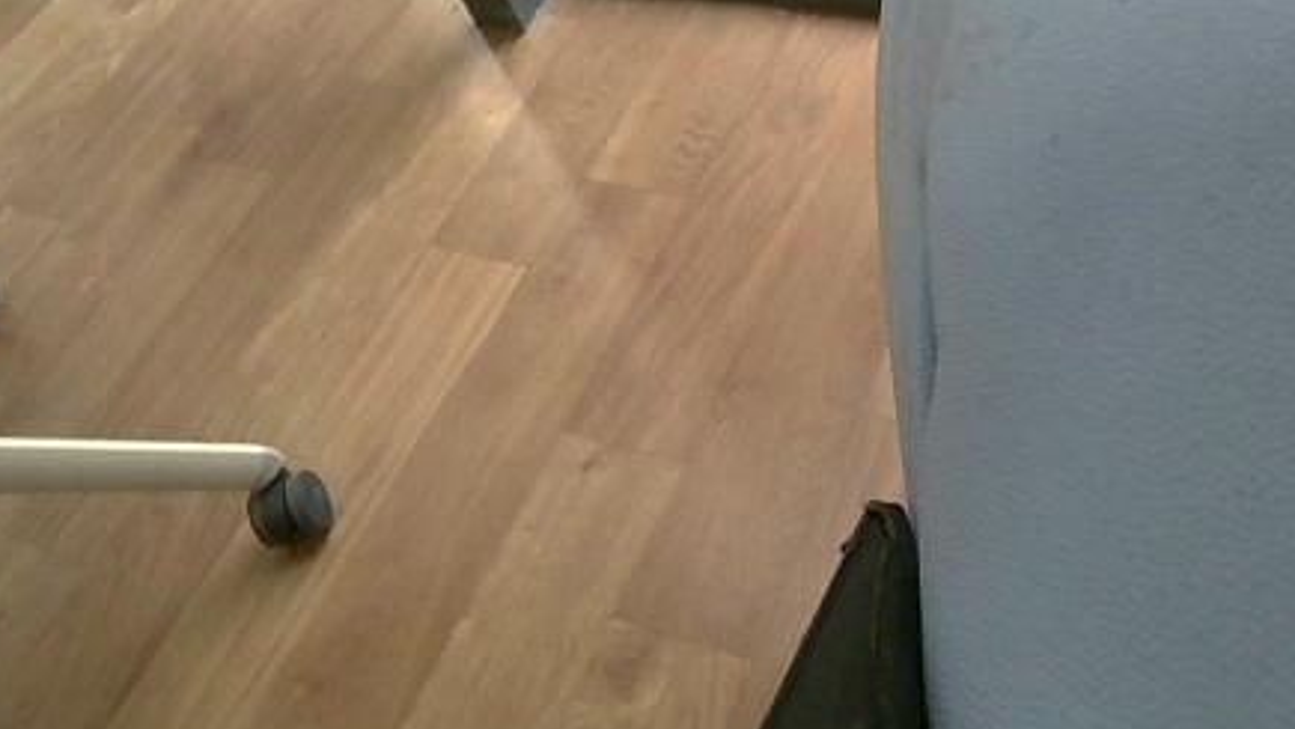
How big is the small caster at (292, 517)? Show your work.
True span ≈ 5.2 cm
Edges: (278, 475), (301, 543)
Apparent span = √((301 - 278)² + (543 - 475)²) = 72 px
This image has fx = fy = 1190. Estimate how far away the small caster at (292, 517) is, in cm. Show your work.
Depth = focal length × true span / apparent span = 1190 × 5.2 / 72 = 85.9 cm
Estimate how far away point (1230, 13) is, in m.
0.072
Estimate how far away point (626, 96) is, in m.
1.093
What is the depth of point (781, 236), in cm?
94.0
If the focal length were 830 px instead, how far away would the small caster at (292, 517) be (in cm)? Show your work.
Depth = focal length × true span / apparent span = 830 × 5.2 / 72 = 59.9 cm
